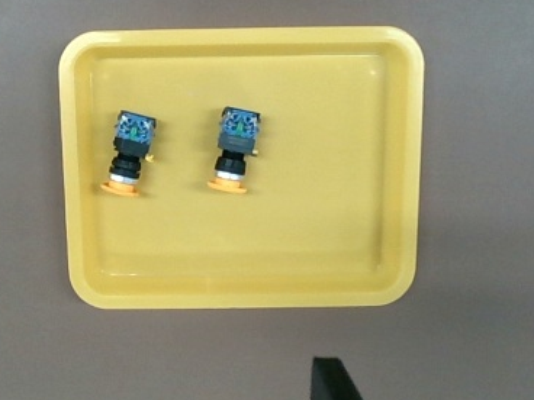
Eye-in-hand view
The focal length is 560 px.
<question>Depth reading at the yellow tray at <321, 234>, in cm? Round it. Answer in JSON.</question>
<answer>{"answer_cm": 56}</answer>
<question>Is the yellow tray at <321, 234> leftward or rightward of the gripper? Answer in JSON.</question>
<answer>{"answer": "right"}</answer>
